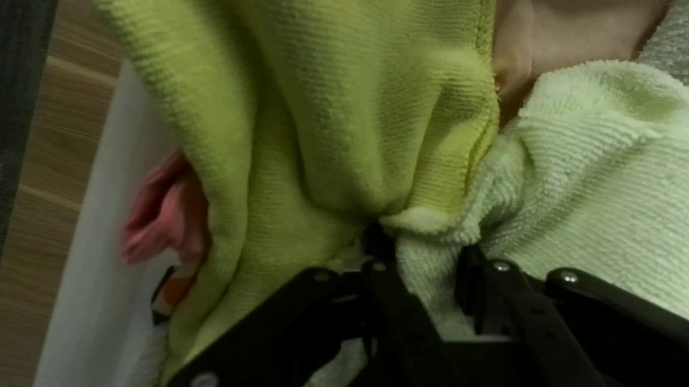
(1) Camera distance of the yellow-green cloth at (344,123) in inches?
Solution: approximately 4.7 in
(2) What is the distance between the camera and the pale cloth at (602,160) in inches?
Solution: approximately 5.5 in
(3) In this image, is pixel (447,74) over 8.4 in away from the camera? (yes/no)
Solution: no
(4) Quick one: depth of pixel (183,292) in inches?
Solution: approximately 5.9 in
